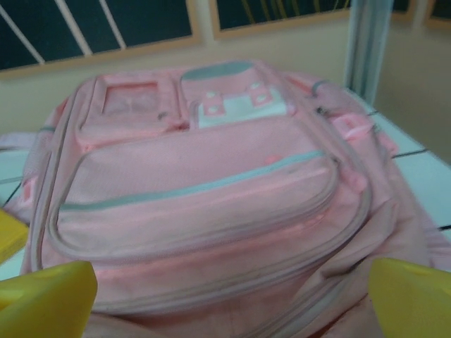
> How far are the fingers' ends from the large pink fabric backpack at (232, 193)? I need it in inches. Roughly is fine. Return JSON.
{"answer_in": 5}
